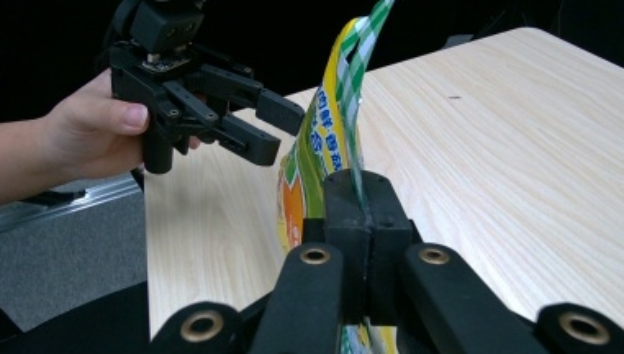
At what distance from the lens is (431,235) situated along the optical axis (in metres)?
0.306

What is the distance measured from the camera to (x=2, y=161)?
28.5 cm

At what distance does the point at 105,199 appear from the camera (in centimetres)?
126.4

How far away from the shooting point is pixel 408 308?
7.3cm

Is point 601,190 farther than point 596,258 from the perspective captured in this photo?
Yes

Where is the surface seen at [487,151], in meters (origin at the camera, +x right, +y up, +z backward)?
(0.184, 0.027, -0.367)

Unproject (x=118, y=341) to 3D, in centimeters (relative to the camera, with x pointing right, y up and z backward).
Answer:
(-18.9, -16.1, -35.2)

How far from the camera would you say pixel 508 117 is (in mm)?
400

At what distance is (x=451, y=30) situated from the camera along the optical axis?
4.772 ft

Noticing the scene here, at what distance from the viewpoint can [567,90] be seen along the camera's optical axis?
42.1 centimetres

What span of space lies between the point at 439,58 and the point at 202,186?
37.2cm

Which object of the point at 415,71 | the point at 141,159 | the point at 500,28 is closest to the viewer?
the point at 141,159

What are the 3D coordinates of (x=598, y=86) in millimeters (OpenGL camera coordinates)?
(350, 111, -421)

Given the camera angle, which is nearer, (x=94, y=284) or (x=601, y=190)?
(x=601, y=190)

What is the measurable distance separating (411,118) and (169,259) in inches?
11.83

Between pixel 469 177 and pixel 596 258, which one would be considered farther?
pixel 469 177

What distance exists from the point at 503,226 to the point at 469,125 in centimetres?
14.1

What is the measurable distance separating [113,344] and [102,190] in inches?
43.49

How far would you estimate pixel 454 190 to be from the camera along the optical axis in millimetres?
336

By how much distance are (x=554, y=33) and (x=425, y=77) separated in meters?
1.151

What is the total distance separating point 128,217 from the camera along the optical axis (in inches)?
47.09

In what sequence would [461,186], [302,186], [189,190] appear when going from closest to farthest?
[302,186], [461,186], [189,190]

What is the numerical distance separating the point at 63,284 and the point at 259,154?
1111 mm
